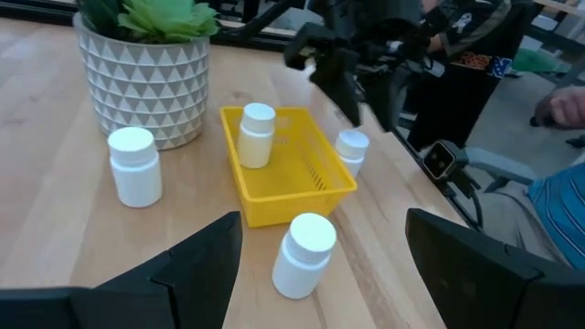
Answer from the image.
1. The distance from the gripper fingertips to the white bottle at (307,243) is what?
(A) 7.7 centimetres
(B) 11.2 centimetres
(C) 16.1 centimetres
(B) 11.2 centimetres
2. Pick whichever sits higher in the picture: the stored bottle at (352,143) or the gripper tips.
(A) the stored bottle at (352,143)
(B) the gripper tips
(A) the stored bottle at (352,143)
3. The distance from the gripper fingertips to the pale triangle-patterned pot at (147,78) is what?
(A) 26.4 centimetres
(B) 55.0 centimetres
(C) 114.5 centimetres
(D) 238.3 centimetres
(A) 26.4 centimetres
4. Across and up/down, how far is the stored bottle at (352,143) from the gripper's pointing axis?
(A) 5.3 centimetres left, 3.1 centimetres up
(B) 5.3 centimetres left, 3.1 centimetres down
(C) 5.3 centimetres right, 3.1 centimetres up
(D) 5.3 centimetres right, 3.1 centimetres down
(D) 5.3 centimetres right, 3.1 centimetres down
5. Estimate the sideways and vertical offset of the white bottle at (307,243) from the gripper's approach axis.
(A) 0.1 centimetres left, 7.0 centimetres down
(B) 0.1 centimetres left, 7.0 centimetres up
(A) 0.1 centimetres left, 7.0 centimetres down
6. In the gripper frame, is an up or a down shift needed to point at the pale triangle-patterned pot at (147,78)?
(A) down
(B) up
(B) up
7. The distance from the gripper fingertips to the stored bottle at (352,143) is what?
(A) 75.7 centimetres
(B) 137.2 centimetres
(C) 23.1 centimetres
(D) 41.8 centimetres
(C) 23.1 centimetres
